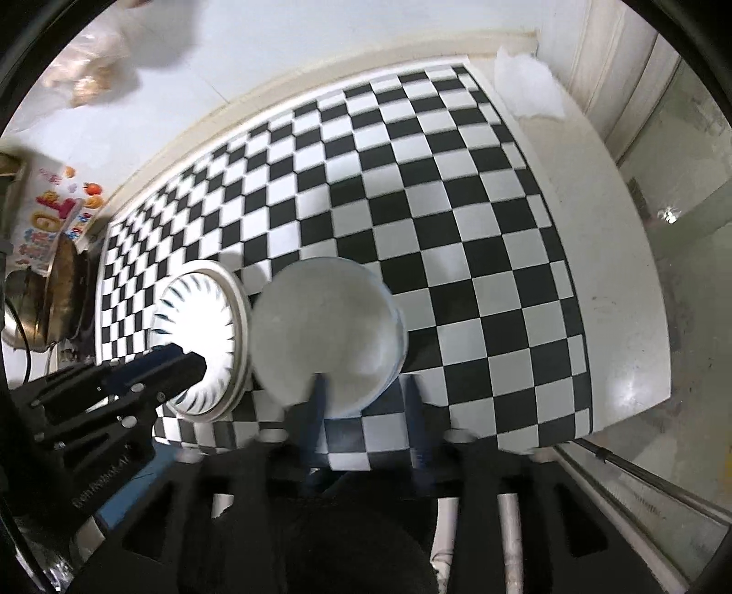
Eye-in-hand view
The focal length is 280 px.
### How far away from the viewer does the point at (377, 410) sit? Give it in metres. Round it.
0.28 metres

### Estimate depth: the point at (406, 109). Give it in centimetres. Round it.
32 centimetres

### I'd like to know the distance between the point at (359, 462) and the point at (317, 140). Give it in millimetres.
431 millimetres

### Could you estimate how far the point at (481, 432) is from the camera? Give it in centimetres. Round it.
25 centimetres

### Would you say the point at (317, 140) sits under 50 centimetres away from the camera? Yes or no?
yes

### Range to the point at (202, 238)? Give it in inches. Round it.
15 inches

